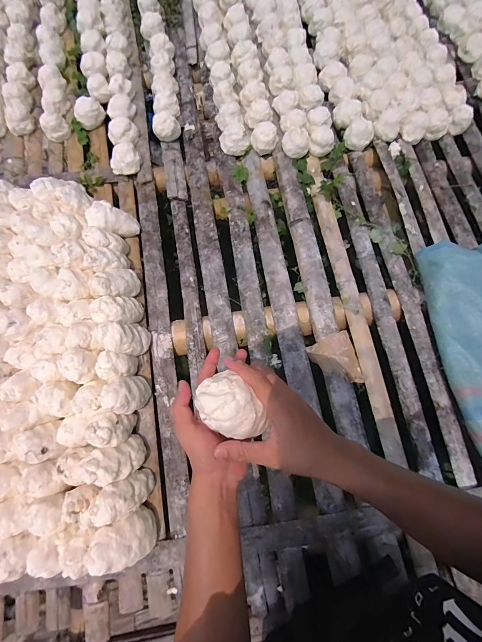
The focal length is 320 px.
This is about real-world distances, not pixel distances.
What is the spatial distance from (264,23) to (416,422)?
3.697ft

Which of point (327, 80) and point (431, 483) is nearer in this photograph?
point (431, 483)

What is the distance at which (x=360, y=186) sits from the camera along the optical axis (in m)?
0.825

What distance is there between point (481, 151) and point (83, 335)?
1.064 m

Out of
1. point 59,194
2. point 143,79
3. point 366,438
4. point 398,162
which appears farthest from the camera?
point 143,79

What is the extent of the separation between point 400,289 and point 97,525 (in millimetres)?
752

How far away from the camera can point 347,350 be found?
2.234 ft

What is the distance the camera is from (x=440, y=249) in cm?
68.3

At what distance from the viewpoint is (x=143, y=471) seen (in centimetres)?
60.0

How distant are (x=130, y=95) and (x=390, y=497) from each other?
3.494 feet

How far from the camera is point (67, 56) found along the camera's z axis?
2.988 feet

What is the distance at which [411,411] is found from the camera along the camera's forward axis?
646 mm

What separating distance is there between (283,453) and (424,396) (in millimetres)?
438

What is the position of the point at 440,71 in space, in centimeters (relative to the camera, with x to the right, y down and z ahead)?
(52.7, -65.8, 84.9)

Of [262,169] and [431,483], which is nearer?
[431,483]

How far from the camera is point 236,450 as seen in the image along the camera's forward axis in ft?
1.188

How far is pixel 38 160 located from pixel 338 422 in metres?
0.985

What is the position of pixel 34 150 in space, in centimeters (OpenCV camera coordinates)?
(-55.1, -45.7, 85.1)

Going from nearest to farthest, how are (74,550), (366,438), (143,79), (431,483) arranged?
1. (431,483)
2. (74,550)
3. (366,438)
4. (143,79)

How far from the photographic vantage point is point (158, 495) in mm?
602

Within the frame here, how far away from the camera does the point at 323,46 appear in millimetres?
899

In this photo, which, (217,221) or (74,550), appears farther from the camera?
(217,221)

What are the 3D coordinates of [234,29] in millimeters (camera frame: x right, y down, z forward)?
(-19, -833, 914)
